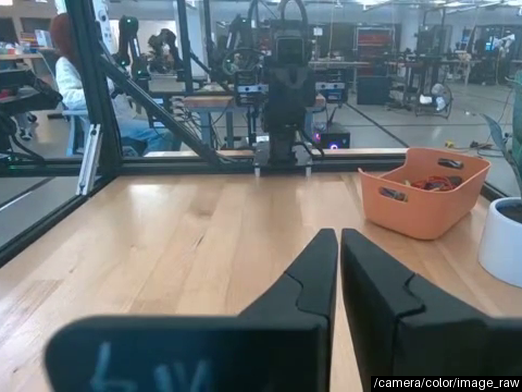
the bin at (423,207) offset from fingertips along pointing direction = 334 millimetres
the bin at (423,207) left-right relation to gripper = right
